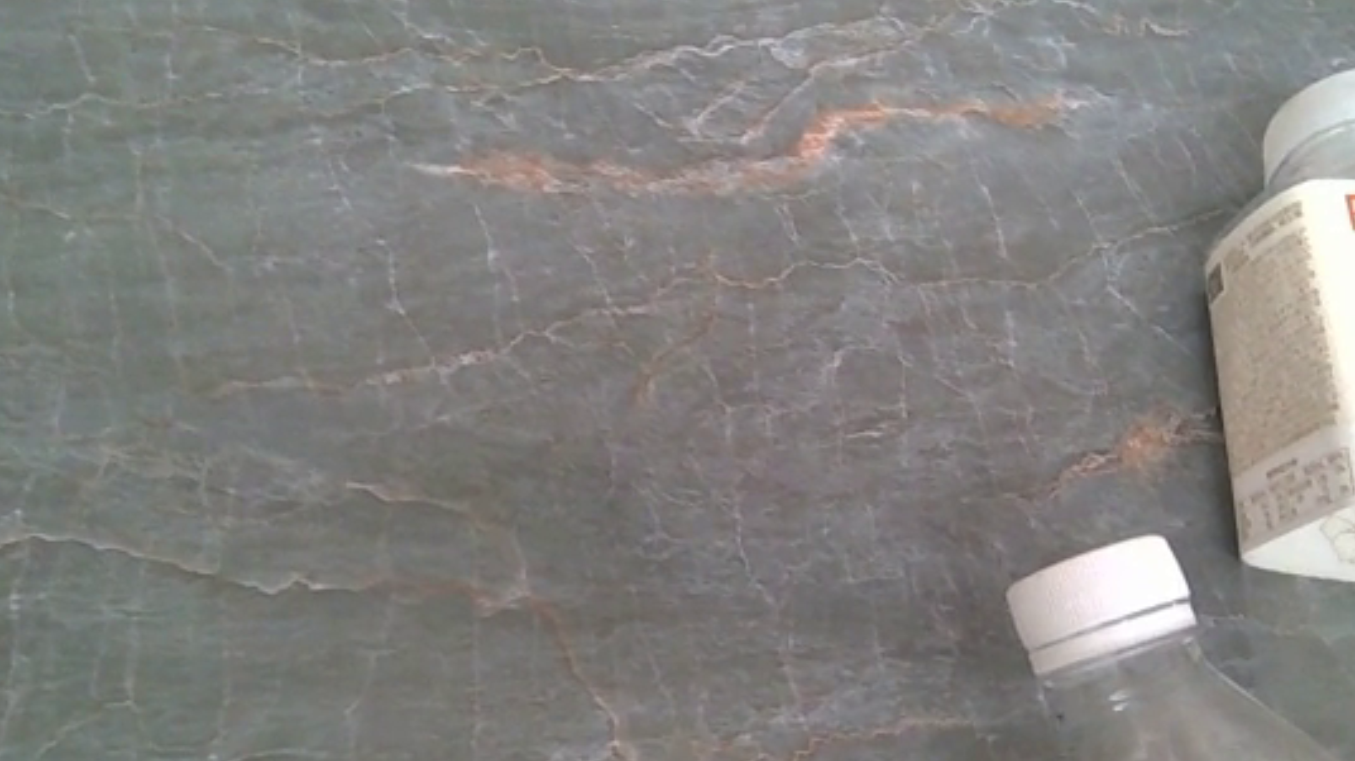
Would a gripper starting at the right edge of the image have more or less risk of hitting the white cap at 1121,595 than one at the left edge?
more

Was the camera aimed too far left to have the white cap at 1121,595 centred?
yes

